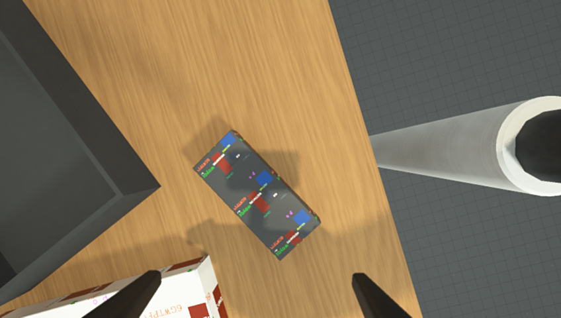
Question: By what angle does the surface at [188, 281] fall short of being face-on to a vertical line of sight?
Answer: 0°.

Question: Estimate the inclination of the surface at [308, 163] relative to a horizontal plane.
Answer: 0°.

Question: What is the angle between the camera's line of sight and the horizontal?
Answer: 86°.

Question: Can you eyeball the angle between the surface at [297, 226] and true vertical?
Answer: 90°.

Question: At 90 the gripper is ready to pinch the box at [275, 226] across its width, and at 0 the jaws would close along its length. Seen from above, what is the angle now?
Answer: 45°.

